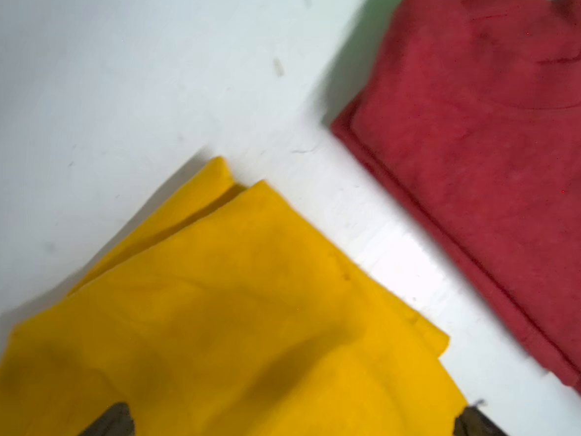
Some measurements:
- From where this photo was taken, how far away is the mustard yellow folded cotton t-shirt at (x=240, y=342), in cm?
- It's about 13.4cm away.
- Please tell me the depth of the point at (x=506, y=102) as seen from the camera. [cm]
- Around 15.0cm.
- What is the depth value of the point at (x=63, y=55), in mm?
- Estimated at 134mm.
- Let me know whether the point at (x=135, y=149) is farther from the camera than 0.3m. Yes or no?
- No.
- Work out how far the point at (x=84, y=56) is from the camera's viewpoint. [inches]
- 5.3in.
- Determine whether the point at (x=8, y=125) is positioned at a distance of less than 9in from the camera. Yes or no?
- Yes.
